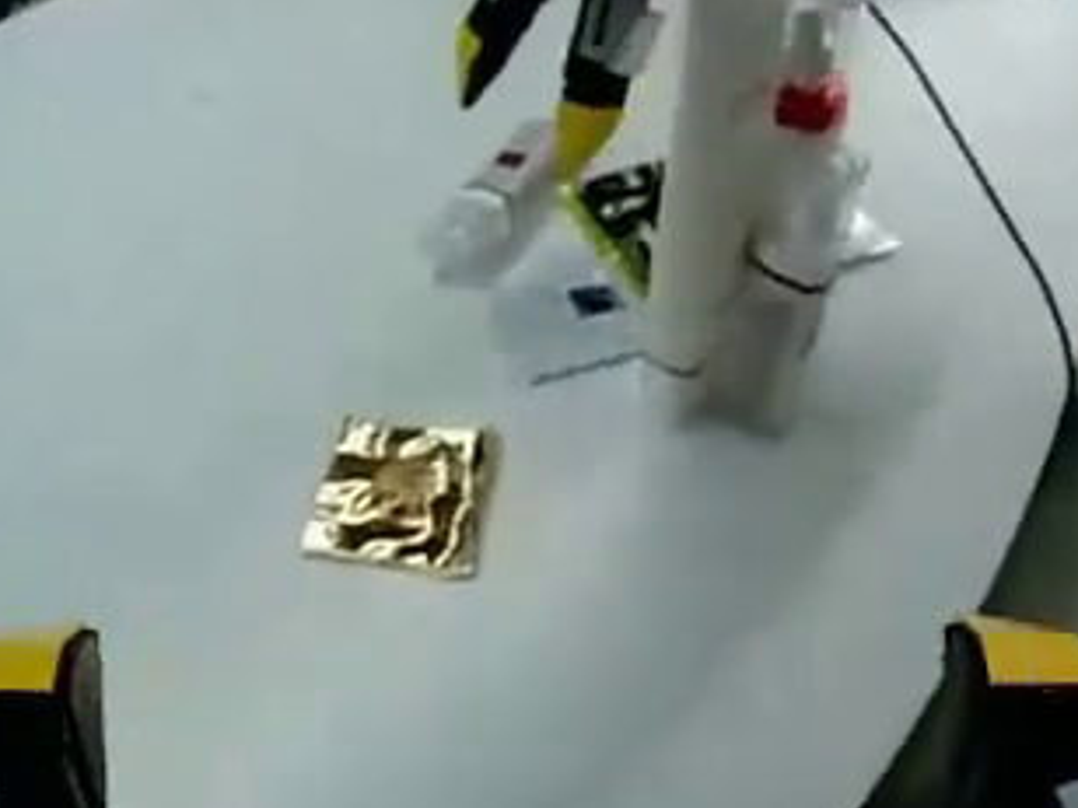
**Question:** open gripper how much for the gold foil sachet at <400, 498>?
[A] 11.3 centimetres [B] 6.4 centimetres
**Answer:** B

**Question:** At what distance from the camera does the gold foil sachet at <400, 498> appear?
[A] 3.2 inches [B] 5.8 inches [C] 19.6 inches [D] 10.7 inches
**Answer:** D

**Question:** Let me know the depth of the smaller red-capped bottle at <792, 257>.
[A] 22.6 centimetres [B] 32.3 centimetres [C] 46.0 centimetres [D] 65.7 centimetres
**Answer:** A

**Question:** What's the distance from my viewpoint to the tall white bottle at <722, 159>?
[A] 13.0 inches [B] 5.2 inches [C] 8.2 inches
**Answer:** C

